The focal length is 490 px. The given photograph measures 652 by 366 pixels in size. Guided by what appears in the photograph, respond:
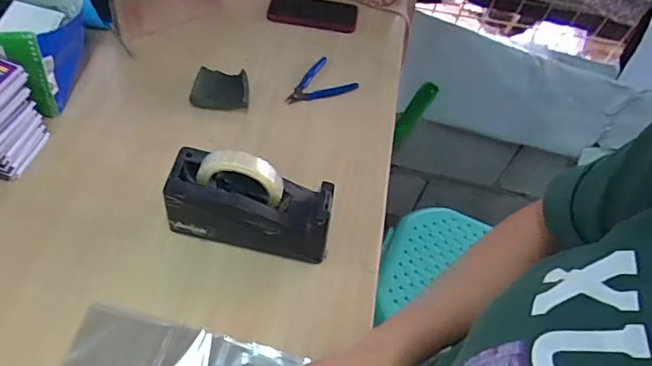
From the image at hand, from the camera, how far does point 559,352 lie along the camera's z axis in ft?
0.789

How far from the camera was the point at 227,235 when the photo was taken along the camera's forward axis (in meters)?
0.627

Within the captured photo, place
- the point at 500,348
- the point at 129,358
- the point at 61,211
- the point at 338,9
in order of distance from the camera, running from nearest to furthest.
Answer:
the point at 500,348 < the point at 129,358 < the point at 61,211 < the point at 338,9

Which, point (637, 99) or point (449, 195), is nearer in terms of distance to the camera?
point (637, 99)

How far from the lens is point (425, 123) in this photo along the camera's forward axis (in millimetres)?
1455

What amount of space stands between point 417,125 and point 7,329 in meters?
1.160

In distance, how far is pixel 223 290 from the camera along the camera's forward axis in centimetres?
66.4

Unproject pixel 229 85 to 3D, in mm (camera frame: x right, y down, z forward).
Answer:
(-165, -165, 813)

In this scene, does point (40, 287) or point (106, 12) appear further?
point (106, 12)

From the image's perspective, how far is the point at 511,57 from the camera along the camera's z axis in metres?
1.260

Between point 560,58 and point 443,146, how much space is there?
0.387 meters

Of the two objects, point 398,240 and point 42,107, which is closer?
point 42,107

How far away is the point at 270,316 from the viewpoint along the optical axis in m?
0.652

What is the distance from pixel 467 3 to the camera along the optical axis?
48.78 inches

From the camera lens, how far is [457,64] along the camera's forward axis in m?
1.290

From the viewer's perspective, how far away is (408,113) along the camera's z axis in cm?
141.3

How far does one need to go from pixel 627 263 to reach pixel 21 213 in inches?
27.04

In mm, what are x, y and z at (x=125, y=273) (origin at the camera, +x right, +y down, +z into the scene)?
(-280, 127, 647)

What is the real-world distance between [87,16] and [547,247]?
32.75 inches

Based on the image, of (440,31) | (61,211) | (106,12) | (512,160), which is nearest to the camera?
(61,211)

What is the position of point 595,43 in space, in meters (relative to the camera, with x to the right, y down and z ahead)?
(0.645, -0.343, 1.329)

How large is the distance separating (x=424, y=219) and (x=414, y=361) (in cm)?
65.0

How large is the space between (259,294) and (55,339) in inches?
10.60
